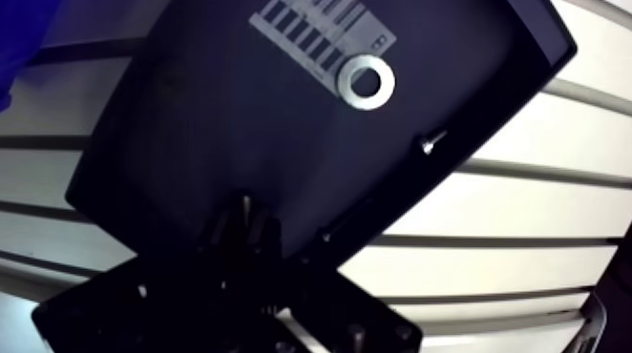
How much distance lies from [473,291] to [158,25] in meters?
0.235

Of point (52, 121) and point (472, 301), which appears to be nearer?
point (52, 121)

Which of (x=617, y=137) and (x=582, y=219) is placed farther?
(x=582, y=219)

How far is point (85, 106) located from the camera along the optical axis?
159mm

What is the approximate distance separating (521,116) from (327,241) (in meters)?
0.119

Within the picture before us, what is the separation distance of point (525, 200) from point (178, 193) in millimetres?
193

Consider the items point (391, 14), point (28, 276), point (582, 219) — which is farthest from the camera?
point (28, 276)

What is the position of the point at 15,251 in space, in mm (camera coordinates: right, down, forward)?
(-233, 56, 208)

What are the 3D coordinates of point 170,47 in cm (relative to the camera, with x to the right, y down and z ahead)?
(-6.2, -5.6, 14.2)

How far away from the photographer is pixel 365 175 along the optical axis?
17.2cm

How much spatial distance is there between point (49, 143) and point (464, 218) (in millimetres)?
244

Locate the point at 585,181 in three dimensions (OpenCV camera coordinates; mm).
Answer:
(172, 2, 187)

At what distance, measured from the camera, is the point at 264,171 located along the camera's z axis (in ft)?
0.561

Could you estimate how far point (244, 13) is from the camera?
13.6cm

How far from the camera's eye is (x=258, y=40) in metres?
0.142

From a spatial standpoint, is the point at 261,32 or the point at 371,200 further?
the point at 371,200

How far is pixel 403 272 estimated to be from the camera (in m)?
0.212

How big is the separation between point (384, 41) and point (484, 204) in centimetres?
10.8

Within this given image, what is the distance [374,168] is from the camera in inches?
6.69

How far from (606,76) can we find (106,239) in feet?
1.021

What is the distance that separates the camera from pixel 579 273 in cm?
22.1

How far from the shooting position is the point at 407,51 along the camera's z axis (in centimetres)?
14.4

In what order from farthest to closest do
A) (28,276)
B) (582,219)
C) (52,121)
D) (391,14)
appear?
(28,276) → (582,219) → (52,121) → (391,14)
